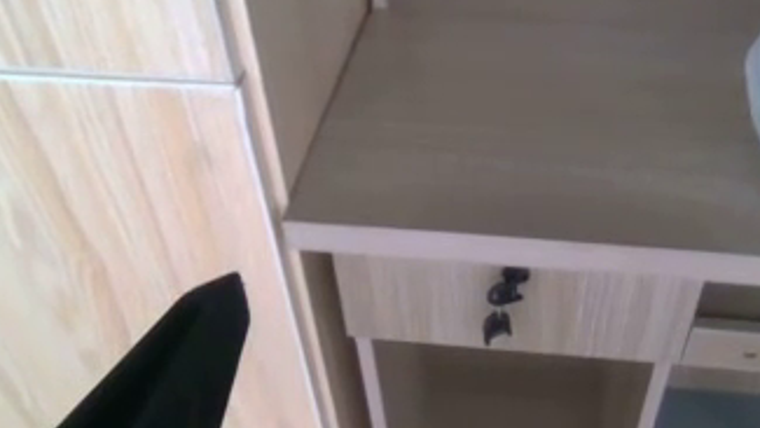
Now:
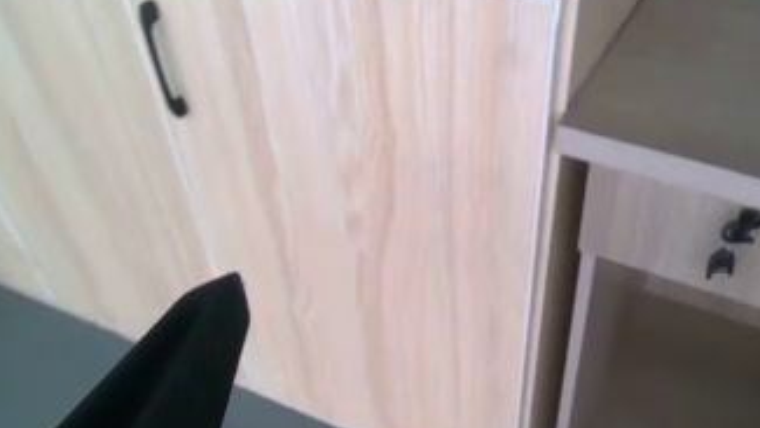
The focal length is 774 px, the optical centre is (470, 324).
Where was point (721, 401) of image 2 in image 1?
[547, 416]
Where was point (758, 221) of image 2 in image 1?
[522, 276]
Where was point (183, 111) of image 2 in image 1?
out of view
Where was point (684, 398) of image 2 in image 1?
[511, 424]
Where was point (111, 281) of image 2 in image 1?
out of view
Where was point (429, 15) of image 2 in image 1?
[93, 129]
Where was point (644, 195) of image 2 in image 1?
[399, 271]
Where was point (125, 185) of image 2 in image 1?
out of view
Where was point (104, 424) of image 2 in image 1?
on the gripper
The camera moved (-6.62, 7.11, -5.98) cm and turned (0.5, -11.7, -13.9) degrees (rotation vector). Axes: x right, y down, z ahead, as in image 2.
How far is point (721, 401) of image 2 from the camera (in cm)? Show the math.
Same point in image 1: (547, 416)
Lens distortion: small
With the camera's turn undone = (547, 416) rotated by (-0.5, 11.7, 13.9) degrees = (684, 463)
Shift in y = 463 − 401 = 62 px
Pixels from centre = 463 − 324 = 139 px
Depth = (focal length × move down − pixels from centre × move ahead) / shift = (774 × 7.11 − 139 × (-5.98)) / 62 = (5503.14 − (-831.22)) / 62 = 6334.36 / 62 = 102.2 cm
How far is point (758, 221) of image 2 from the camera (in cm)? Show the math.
Same point in image 1: (522, 276)
Lens distortion: small
With the camera's turn undone = (522, 276) rotated by (-0.5, 11.7, 13.9) degrees = (693, 315)
Shift in y = 315 − 221 = 94 px
Pixels from centre = 315 − 324 = -9 px
Depth = (focal length × move down − pixels from centre × move ahead) / shift = (774 × 7.11 − (-9) × (-5.98)) / 94 = (5503.14 − 53.82) / 94 = 5449.32 / 94 = 58.0 cm
